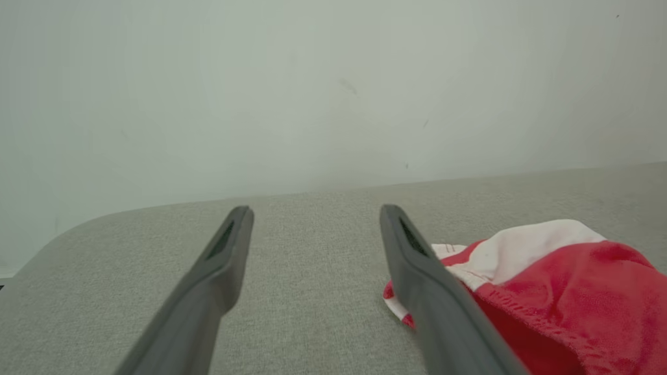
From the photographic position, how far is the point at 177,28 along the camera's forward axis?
19.00 inches

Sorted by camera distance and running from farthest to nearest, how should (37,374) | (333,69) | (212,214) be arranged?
(333,69)
(212,214)
(37,374)

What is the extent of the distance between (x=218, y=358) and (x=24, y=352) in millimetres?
149

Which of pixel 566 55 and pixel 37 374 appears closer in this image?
pixel 37 374

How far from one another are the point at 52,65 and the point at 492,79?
789 mm

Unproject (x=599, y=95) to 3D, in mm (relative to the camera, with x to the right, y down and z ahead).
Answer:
(567, -197, 705)

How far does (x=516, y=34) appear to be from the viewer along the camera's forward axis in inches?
23.68

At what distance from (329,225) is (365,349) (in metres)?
0.138

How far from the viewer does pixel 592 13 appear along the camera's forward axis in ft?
2.005

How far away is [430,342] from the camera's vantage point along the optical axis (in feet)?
0.233

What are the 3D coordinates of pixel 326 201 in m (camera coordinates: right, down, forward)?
(-0.010, 0.017, 0.377)

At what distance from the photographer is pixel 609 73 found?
0.684m

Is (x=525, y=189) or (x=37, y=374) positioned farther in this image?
(x=525, y=189)

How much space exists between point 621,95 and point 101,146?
42.17 inches

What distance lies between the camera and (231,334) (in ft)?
0.705

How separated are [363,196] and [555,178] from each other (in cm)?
25.5

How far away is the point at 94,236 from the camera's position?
1.101 ft

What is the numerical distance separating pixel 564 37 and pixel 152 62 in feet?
2.496

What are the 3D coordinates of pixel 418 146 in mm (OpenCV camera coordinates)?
(173, -85, 678)

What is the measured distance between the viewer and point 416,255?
0.271 ft

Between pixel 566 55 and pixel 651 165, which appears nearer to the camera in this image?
pixel 651 165

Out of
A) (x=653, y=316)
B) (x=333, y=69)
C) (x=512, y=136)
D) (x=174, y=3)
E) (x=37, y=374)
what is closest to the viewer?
(x=653, y=316)

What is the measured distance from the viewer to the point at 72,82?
1.594 ft
